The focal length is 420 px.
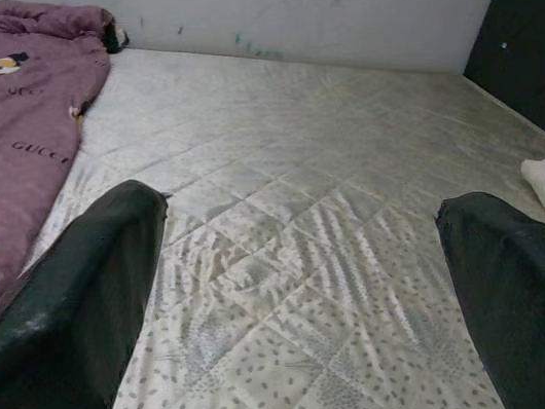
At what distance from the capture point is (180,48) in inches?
51.86

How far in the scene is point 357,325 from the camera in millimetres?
549

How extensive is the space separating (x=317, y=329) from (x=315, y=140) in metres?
0.514

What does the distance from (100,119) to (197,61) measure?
470 mm

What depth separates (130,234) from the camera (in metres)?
0.077

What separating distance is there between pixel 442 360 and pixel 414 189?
1.291 ft

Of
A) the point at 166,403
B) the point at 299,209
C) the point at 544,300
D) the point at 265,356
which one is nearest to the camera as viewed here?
the point at 544,300

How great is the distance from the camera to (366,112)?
1.117 m

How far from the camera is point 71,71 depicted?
3.281ft

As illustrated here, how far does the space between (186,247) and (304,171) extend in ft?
1.029

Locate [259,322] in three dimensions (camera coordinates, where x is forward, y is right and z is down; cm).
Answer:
(53.4, -1.6, 14.9)

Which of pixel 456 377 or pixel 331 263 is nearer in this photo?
pixel 456 377

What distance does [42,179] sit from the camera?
672mm

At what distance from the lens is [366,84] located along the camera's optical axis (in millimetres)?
1296

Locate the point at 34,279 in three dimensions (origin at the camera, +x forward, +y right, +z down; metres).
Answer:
(0.062, -0.035, 0.011)

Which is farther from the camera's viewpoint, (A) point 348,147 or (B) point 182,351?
(A) point 348,147

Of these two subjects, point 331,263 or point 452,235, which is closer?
point 452,235

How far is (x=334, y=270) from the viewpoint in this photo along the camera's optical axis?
0.624 metres

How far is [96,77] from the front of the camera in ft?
3.303

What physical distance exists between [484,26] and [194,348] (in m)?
1.427

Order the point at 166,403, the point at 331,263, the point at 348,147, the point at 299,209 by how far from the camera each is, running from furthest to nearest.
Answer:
the point at 348,147 → the point at 299,209 → the point at 331,263 → the point at 166,403

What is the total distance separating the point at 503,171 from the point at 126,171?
824 mm

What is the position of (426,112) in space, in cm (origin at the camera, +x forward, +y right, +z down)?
(117.8, 44.1, -26.4)
